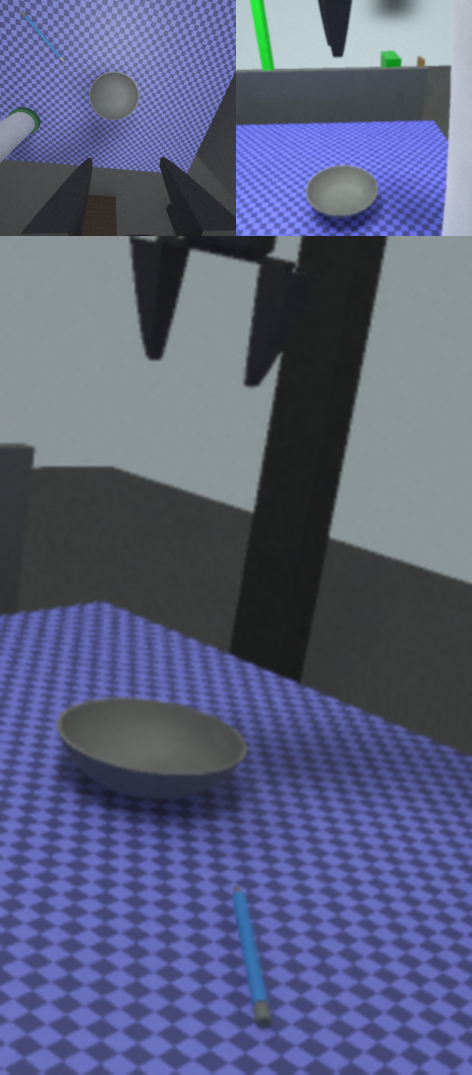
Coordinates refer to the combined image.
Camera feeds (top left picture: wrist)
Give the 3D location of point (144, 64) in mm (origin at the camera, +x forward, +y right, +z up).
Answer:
(398, 77, 154)

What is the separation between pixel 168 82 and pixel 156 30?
147mm

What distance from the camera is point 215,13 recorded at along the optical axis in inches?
14.02

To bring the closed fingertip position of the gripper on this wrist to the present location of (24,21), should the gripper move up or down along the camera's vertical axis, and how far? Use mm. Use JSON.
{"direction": "up", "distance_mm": 287}

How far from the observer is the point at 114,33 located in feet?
1.187

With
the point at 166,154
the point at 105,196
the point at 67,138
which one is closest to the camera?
the point at 67,138

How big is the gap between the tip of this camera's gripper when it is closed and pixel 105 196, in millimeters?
1983

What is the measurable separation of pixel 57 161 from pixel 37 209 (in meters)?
1.980

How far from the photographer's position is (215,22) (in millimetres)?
364

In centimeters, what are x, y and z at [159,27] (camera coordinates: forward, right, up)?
(36.2, 11.0, 23.8)

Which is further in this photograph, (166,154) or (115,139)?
(166,154)

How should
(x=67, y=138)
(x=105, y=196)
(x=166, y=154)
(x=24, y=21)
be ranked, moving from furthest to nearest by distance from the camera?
(x=105, y=196)
(x=166, y=154)
(x=67, y=138)
(x=24, y=21)

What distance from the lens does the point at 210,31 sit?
37.2 centimetres

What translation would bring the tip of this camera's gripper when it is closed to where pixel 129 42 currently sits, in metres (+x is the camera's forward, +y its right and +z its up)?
(0.219, 0.022, 0.253)

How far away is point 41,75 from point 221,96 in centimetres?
56.1

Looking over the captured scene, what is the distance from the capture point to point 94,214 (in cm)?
161.8

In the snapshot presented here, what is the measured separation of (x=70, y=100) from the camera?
1.410ft

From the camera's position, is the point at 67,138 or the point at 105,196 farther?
the point at 105,196

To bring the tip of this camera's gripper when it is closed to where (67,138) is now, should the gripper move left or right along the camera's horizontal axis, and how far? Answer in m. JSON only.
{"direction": "left", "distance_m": 0.188}

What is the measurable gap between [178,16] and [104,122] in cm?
36.0

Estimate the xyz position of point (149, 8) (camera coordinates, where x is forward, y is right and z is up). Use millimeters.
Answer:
(345, 80, 273)

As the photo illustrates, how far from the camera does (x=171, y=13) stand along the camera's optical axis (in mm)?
351

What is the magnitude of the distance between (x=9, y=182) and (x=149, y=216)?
1.971 m

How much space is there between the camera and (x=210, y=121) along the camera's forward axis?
19.16 inches

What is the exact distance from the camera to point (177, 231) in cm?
171.3

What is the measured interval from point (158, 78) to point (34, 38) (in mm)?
358
